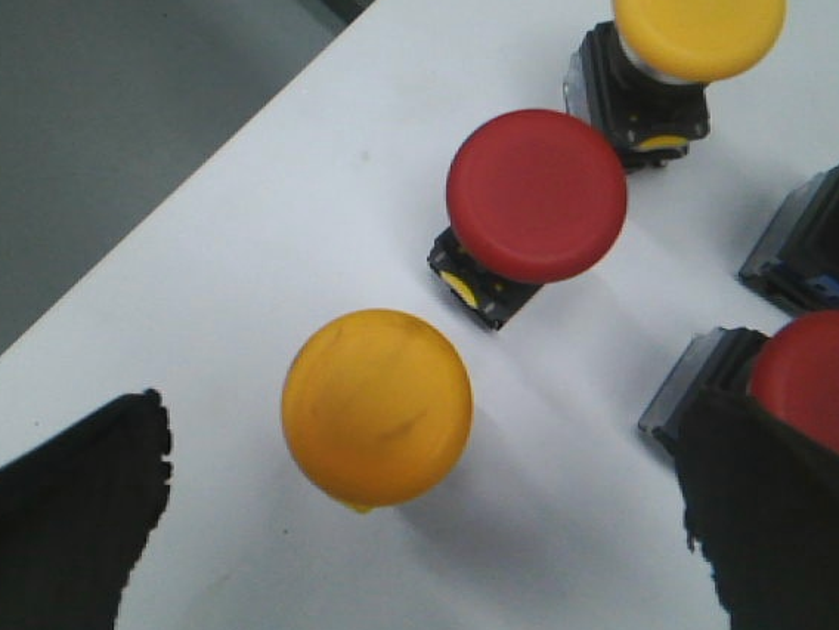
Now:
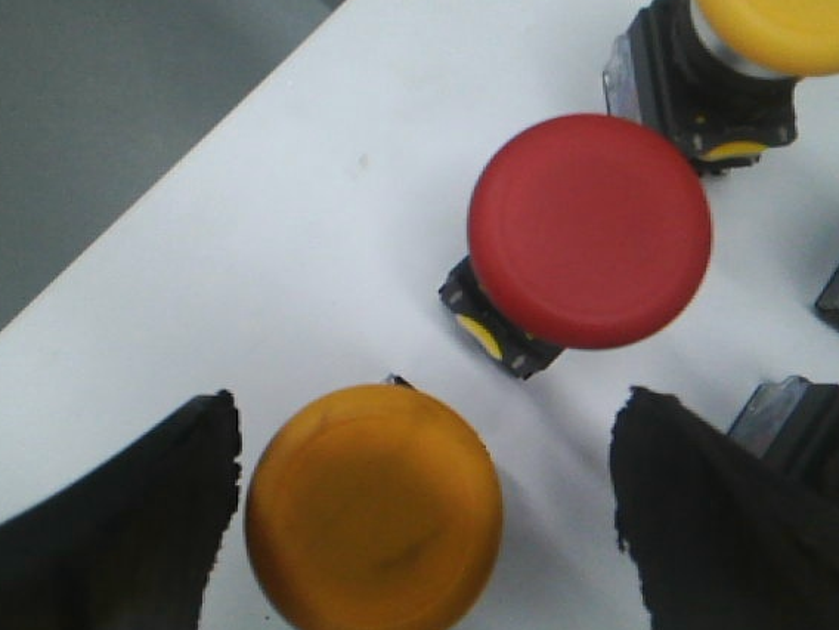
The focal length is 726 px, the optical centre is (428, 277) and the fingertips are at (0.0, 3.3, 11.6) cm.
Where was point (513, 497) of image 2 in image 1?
[489, 429]
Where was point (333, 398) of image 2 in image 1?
[346, 317]
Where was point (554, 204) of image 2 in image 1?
[510, 174]
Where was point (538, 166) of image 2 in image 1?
[498, 146]
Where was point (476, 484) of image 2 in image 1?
[452, 379]
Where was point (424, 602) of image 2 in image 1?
[414, 464]
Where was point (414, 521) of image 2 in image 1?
[405, 405]
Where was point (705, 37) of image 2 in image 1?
[628, 54]
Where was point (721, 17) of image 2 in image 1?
[636, 38]
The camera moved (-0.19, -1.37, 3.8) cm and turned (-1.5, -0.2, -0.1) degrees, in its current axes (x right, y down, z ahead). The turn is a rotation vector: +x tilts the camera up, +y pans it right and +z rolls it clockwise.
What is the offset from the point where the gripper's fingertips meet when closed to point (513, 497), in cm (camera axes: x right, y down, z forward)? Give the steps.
In image 1: (489, 429)
Lens distortion: small
With the camera's turn undone = (489, 429) rotated by (1.5, 0.2, 0.1) degrees = (491, 409)
Parallax in y = 409 - 497 = -88 px
Pixels from centre = 409 - 277 = 132 px
Depth = (focal length * move down - pixels from centre * move ahead) / parallax = (726 * (-1.37) - 132 * 3.8) / (-88) = (-994.62 - 501.6) / (-88) = -1496.22 / (-88) = 17.0 cm
Right of the camera = (x - centre x) * depth / focal length = (513 - 428) * 17.0 / 726 = 2.0 cm
Down from the camera = (y - centre y) * depth / focal length = (497 - 277) * 17.0 / 726 = 5.2 cm
From the fingertips = (right, down, depth) - fingertips = (2.0, 5.2, 17.0) - (0.0, 3.3, 11.6) = (2.0, 1.9, 5.4) cm
If I closed now, would that point be between the fingertips? no
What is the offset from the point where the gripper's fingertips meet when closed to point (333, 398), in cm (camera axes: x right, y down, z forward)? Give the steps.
In image 1: (346, 317)
Lens distortion: small
With the camera's turn undone = (346, 317) rotated by (1.5, 0.2, 0.1) degrees = (349, 298)
Parallax in y = 298 - 398 = -100 px
Pixels from centre = 298 - 277 = 21 px
Depth = (focal length * move down - pixels from centre * move ahead) / parallax = (726 * (-1.37) - 21 * 3.8) / (-100) = (-994.62 - 79.8) / (-100) = -1074.42 / (-100) = 10.7 cm
Right of the camera = (x - centre x) * depth / focal length = (333 - 428) * 10.7 / 726 = -1.4 cm
Down from the camera = (y - centre y) * depth / focal length = (398 - 277) * 10.7 / 726 = 1.8 cm
From the fingertips = (right, down, depth) - fingertips = (-1.4, 1.8, 10.7) - (0.0, 3.3, 11.6) = (-1.4, -1.5, -0.9) cm
If I closed now, would that point be between the fingertips? maybe
